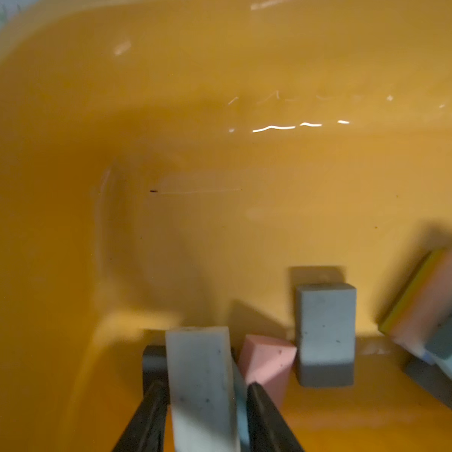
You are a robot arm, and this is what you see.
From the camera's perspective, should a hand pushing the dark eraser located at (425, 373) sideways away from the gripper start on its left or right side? Left
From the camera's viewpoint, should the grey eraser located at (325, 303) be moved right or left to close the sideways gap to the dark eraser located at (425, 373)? Right
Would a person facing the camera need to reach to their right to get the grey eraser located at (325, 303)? No
